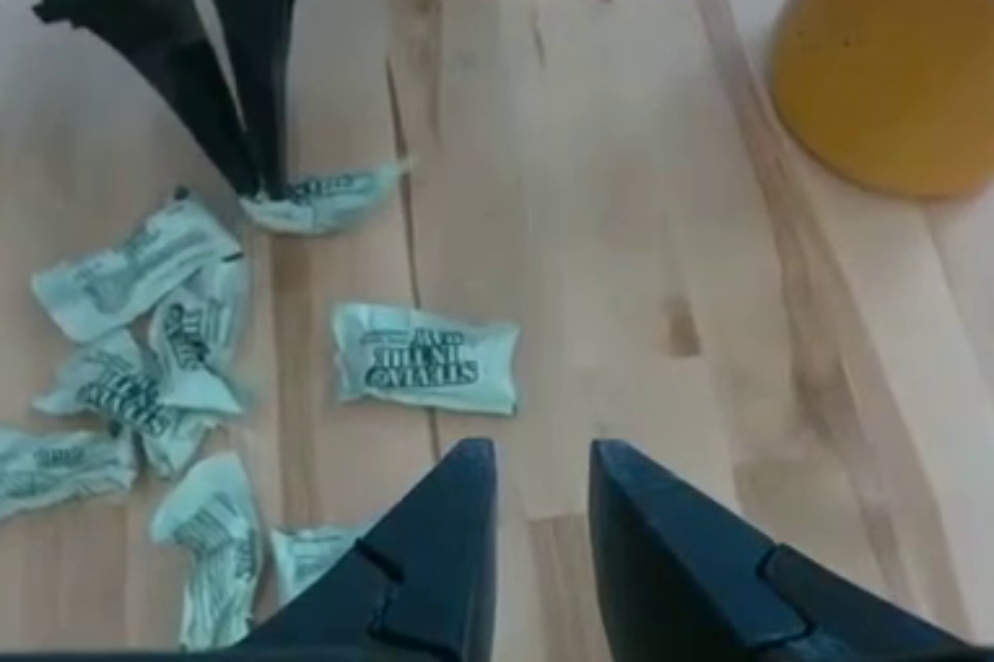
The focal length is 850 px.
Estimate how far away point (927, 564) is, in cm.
24.2
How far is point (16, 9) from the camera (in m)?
0.302
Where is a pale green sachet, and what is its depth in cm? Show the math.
Location: (419, 359)
Edges: (338, 351), (511, 366)
Apparent size = sqrt((511 - 338)^2 + (366 - 351)^2) = 174 px
Actual size: about 5.1 cm
Depth = focal length * actual size / apparent size = 850 * 5.1 / 174 = 24.9 cm
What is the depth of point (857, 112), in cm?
26.4
